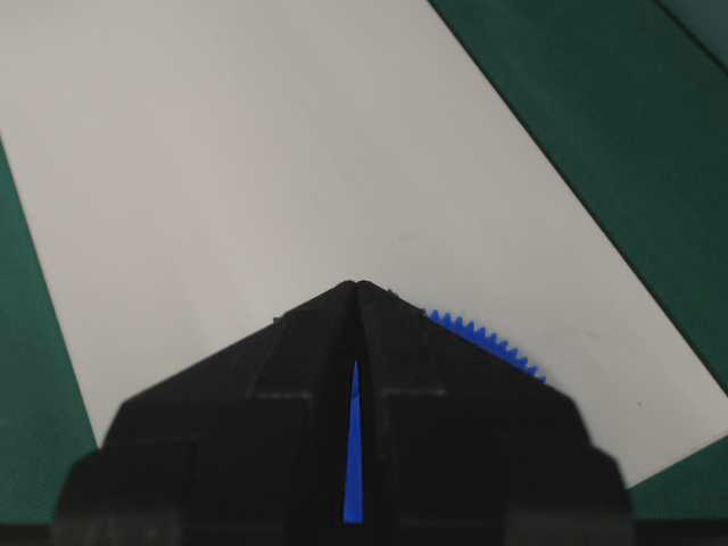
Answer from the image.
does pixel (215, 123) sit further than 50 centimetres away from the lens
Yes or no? no
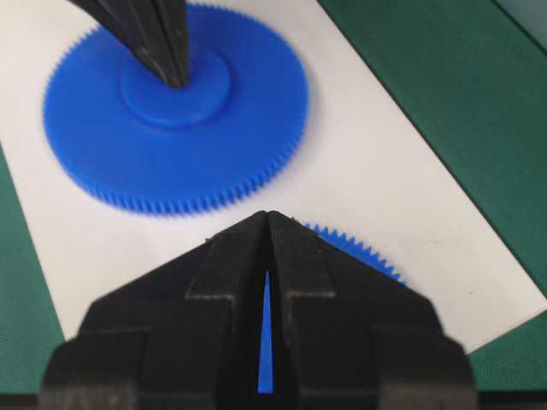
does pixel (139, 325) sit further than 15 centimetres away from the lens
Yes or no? no
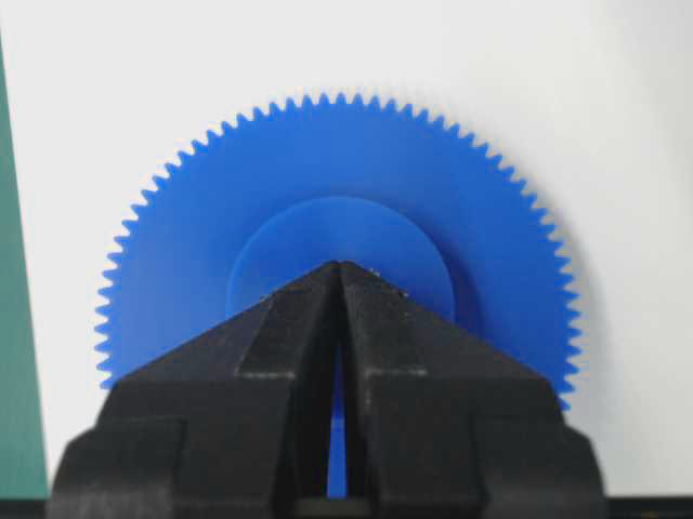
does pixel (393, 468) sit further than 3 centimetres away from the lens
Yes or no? yes
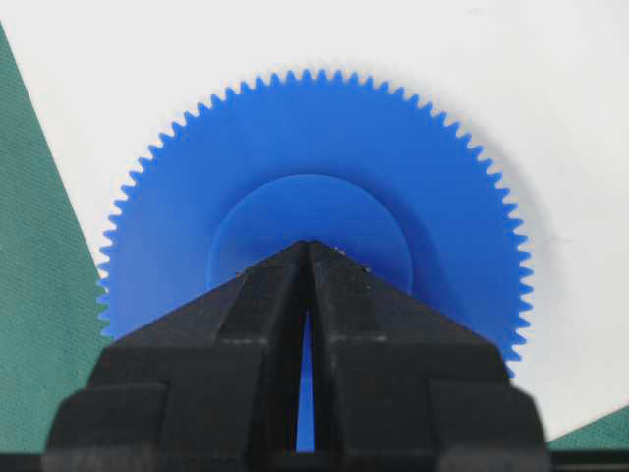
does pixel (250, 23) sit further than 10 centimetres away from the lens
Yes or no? yes
